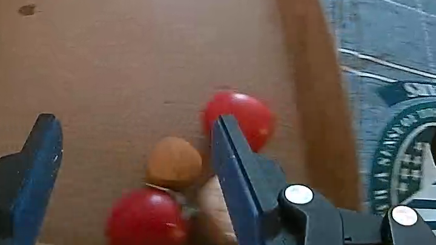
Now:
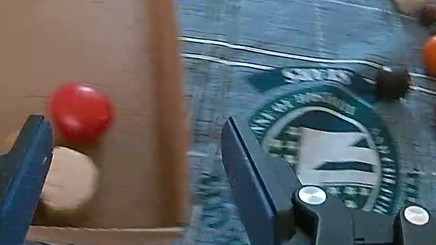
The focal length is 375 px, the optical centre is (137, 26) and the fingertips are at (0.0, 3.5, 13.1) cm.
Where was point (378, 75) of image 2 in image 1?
out of view
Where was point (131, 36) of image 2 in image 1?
[268, 36]
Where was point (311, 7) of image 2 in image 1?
[418, 21]
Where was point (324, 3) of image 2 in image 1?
[428, 18]
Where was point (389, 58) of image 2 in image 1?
out of view
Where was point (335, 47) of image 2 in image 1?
out of view
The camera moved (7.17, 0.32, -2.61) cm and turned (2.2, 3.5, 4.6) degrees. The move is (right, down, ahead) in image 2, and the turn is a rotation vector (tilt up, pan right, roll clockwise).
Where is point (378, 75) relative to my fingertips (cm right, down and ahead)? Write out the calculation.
In image 1: out of view, so can't triangulate
Estimated depth: about 21.8 cm
Right of the camera: about 16.7 cm
Down from the camera: about 3.3 cm
Offset = (right, down, depth) - fingertips = (16.7, 3.3, 21.8) - (0.0, 3.5, 13.1) = (16.7, -0.2, 8.7) cm
Between the fingers? no
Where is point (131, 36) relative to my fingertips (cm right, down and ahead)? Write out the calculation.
In image 1: (268, 36)
Lens distortion: small
With the camera's turn undone = (268, 36) rotated by (-2.2, -3.5, -4.6) degrees = (244, 41)
Parallax in x = 244 - 131 = 113 px
Pixels from centre = 244 - 137 = 107 px
Depth = (focal length * move right - pixels from centre * move ahead) / parallax = (375 * 7.17 - 107 * (-2.61)) / 113 = (2688.75 - (-279.27)) / 113 = 2968.02 / 113 = 26.3 cm
Right of the camera = (x - centre x) * depth / focal length = (131 - 137) * 26.3 / 375 = -0.4 cm
Down from the camera = (y - centre y) * depth / focal length = (36 - 26) * 26.3 / 375 = 0.7 cm
Offset = (right, down, depth) - fingertips = (-0.4, 0.7, 26.3) - (0.0, 3.5, 13.1) = (-0.4, -2.8, 13.2) cm
Between the fingers? no
